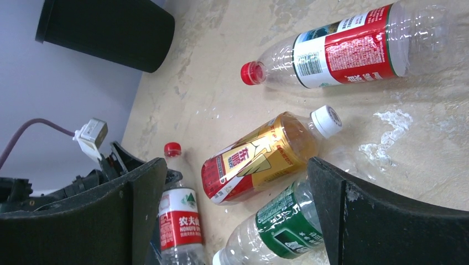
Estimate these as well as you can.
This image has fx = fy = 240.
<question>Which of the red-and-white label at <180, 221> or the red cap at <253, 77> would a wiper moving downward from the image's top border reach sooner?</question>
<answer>The red cap</answer>
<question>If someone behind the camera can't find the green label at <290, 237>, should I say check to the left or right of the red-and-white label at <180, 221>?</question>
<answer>Right</answer>
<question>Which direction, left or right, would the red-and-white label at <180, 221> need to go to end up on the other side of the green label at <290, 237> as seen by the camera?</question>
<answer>Right</answer>
